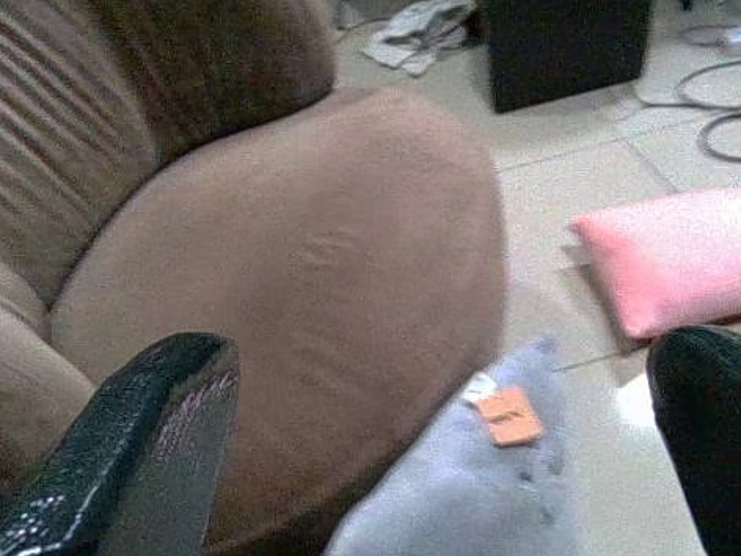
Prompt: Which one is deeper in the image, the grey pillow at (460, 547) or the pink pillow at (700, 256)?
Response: pink pillow

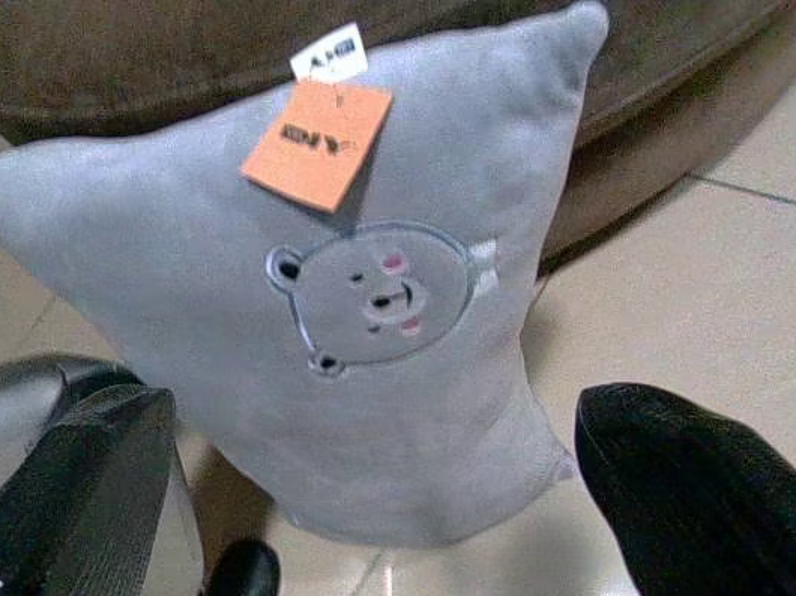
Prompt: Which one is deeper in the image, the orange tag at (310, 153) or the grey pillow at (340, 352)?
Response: grey pillow

